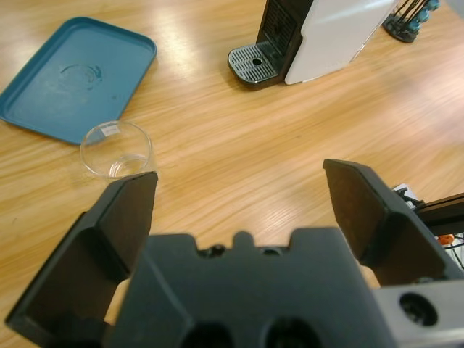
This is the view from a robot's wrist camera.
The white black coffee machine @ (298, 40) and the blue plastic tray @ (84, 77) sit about 353 millimetres from each other.
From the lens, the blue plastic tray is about 352 millimetres away.
